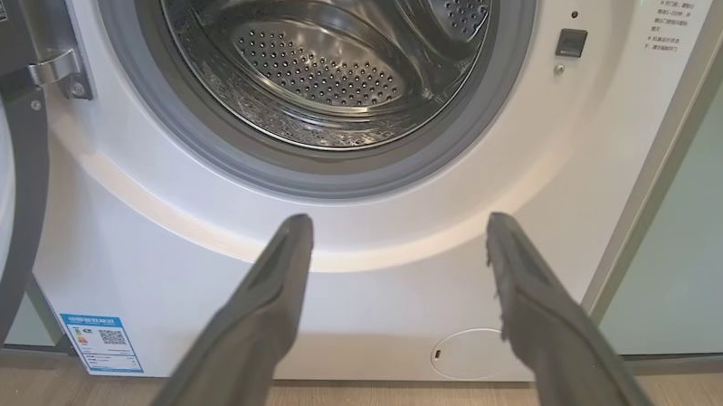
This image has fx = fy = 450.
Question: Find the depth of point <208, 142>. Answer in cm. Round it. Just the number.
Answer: 41

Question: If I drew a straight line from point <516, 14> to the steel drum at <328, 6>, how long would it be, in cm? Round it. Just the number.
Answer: 33

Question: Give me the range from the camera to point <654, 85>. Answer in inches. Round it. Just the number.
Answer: 13

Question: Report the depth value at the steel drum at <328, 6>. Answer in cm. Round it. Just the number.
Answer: 59

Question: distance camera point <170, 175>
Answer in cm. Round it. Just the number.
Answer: 43

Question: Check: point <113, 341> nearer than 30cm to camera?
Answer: No.

